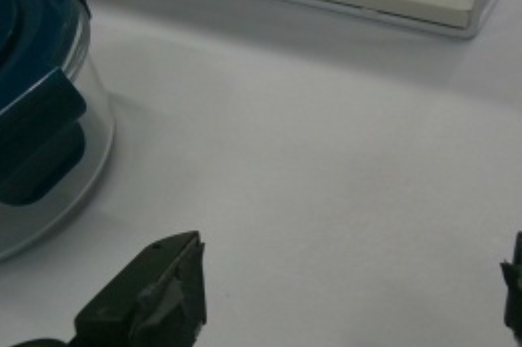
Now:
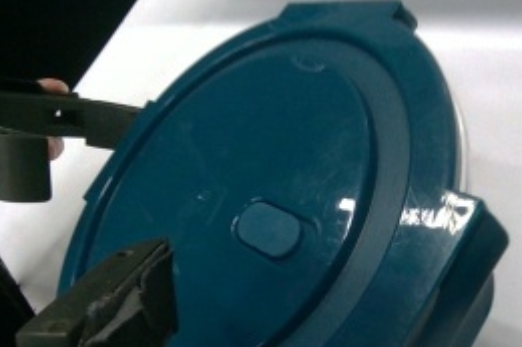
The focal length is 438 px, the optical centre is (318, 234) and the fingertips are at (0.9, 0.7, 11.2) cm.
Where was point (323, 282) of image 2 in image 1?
out of view
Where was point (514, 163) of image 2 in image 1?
[164, 112]
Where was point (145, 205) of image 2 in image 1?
out of view
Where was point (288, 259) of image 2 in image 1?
out of view
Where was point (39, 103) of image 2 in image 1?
out of view
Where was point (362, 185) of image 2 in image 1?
out of view
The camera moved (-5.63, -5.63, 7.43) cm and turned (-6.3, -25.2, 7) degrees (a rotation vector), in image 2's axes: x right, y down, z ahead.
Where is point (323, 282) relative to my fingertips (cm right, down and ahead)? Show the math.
Match in image 1: out of view, so can't triangulate
Depth by eye: about 9.6 cm
Right of the camera = (x - centre x) * depth / focal length = (323 - 318) * 9.6 / 438 = 0.1 cm
Down from the camera = (y - centre y) * depth / focal length = (282 - 234) * 9.6 / 438 = 1.1 cm
Offset = (right, down, depth) - fingertips = (0.1, 1.1, 9.6) - (0.9, 0.7, 11.2) = (-0.8, 0.4, -1.6) cm
Is that point where the fingertips would close? yes
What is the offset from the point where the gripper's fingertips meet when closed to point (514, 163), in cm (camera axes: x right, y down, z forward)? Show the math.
Match in image 1: (164, 112)
Lens distortion: small
Without the rotation = (164, 112) rotated by (6.3, 25.2, -7) degrees = (344, 75)
Parallax in x = 344 - 514 = -170 px
Pixels from centre = 344 - 318 = 26 px
Depth = (focal length * move right - pixels from centre * move ahead) / parallax = (438 * (-5.63) - 26 * 7.43) / (-170) = (-2465.94 - 193.18) / (-170) = -2659.12 / (-170) = 15.6 cm
Right of the camera = (x - centre x) * depth / focal length = (514 - 318) * 15.6 / 438 = 7.0 cm
Down from the camera = (y - centre y) * depth / focal length = (163 - 234) * 15.6 / 438 = -2.5 cm
Offset = (right, down, depth) - fingertips = (7.0, -2.5, 15.6) - (0.9, 0.7, 11.2) = (6.1, -3.2, 4.4) cm
Is that point where the fingertips would close? no
